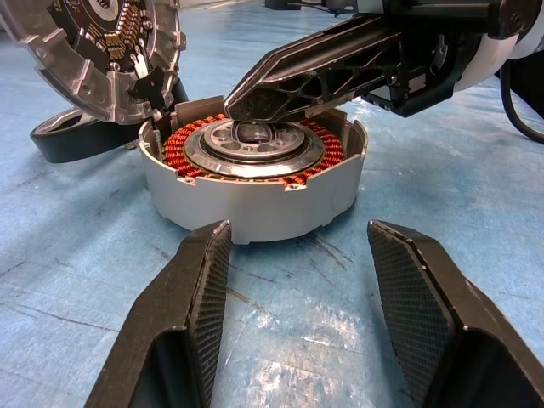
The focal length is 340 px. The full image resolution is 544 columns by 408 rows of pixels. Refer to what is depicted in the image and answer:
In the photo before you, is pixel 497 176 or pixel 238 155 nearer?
pixel 238 155

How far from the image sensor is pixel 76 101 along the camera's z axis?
111 millimetres

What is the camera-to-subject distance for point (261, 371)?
92mm

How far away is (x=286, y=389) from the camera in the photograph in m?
0.088

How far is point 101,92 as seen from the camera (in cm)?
12.1

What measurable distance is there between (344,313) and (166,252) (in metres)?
0.069

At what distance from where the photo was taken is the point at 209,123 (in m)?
0.160

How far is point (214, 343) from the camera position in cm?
8.5

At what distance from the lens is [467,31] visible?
10.8cm

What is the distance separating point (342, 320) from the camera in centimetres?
10.6

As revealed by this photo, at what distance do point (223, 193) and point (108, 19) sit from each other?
86 millimetres

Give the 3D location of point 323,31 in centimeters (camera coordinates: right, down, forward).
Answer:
(2.2, -7.2, 13.6)

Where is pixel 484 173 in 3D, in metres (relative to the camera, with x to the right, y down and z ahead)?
(0.119, -0.019, 0.184)

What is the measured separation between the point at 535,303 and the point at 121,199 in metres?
0.170

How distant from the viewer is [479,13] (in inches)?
3.89

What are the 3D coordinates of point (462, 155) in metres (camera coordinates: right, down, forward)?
(0.117, -0.031, 0.201)

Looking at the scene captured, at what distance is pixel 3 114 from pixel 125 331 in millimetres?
250

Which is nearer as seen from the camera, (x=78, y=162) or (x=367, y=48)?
(x=367, y=48)

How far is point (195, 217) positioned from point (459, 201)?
0.415 feet

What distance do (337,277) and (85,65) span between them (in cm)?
11.5

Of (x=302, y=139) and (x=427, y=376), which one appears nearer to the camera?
(x=427, y=376)

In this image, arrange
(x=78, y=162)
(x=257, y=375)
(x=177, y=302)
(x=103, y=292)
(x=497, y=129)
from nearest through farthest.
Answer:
(x=177, y=302) → (x=257, y=375) → (x=103, y=292) → (x=78, y=162) → (x=497, y=129)

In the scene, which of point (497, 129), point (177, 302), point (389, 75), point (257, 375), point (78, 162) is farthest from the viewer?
point (497, 129)
